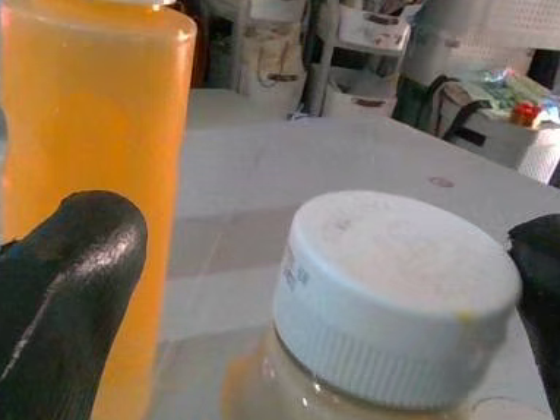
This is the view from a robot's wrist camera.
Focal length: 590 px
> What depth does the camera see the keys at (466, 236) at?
I don't see the keys anywhere in the frame.
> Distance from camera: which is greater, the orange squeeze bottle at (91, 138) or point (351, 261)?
the orange squeeze bottle at (91, 138)
